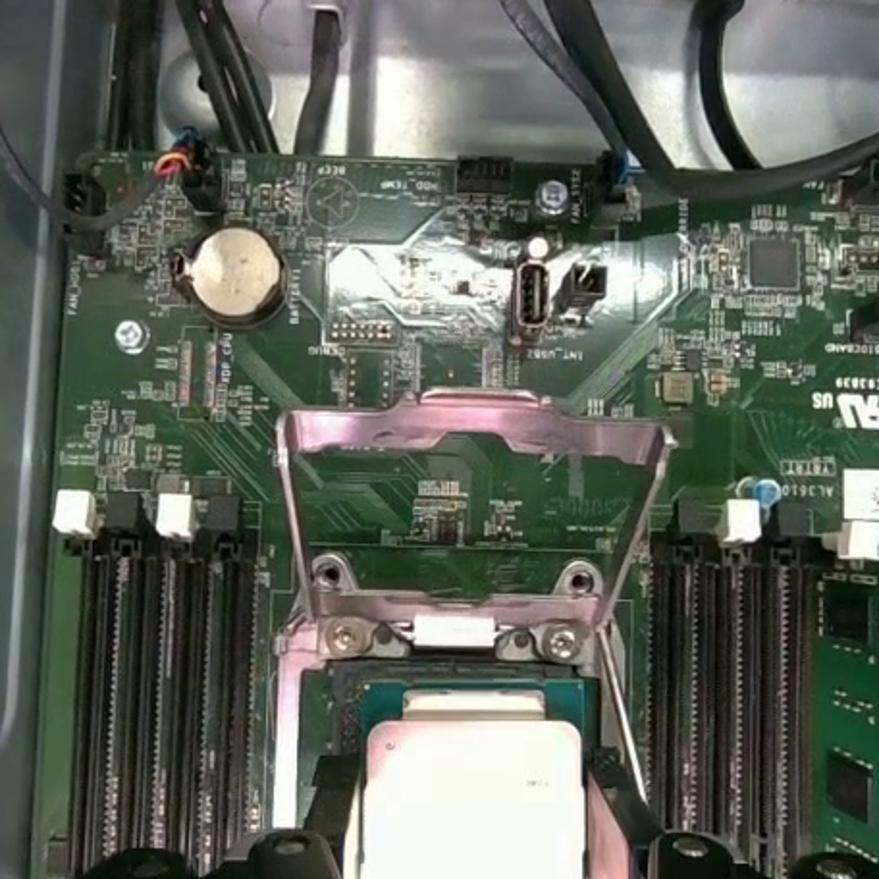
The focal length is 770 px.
Operator: For my lab report, what is the width of the chip at (772, 255)? Report lengths in millimeters.
Robot: Something like 12 millimeters.
Operator: Looking at this photo, what's the depth of the chip at (772, 255)? Report lengths in millimeters.
Robot: Its depth is about 175 millimeters.
